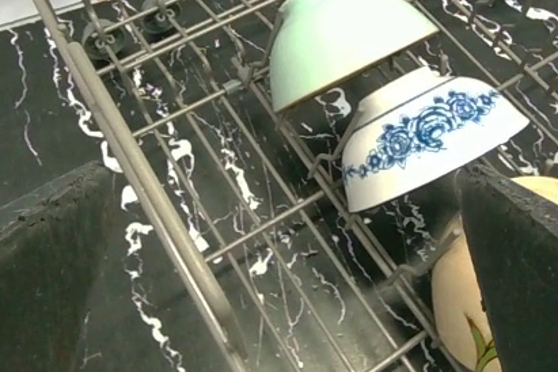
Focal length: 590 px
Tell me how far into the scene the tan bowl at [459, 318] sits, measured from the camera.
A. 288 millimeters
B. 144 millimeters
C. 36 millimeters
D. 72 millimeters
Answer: A
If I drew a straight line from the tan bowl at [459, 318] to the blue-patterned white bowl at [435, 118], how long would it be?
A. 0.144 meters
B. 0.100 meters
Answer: B
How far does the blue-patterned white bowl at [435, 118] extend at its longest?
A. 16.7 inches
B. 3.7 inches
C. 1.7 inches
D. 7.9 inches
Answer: B
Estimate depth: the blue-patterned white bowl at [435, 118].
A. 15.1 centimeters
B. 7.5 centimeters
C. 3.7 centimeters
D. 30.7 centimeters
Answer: D
